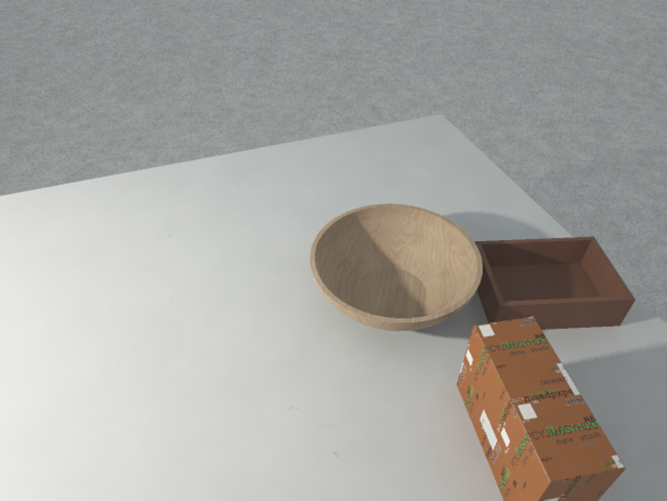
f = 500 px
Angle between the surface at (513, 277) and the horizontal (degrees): 0
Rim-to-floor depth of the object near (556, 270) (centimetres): 3.1
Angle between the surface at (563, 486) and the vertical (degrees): 0
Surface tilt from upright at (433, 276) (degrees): 53
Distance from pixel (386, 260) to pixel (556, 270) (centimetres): 16.9
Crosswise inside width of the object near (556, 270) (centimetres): 7.3
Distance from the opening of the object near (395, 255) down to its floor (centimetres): 4.7
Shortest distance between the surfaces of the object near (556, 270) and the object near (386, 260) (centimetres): 1.2
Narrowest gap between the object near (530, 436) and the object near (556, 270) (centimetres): 4.6
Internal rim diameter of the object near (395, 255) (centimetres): 14.3
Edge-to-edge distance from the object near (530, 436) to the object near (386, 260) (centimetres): 3.2
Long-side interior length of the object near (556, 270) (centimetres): 10.8
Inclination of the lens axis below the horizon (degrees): 43
